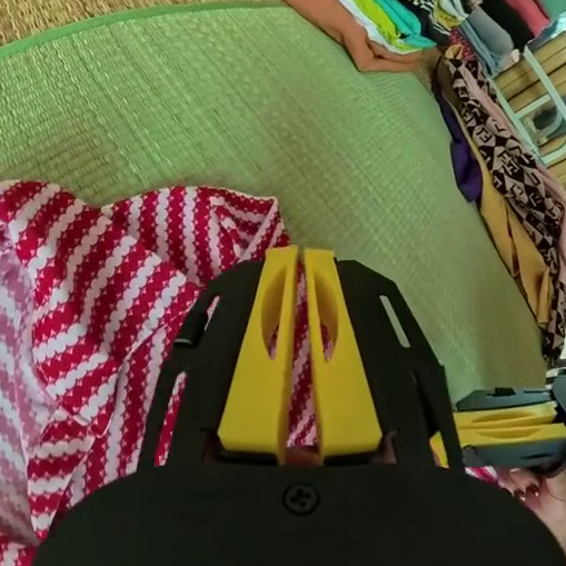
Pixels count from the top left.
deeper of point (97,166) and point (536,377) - point (536,377)
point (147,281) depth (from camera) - 0.158 meters
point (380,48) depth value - 0.329 meters
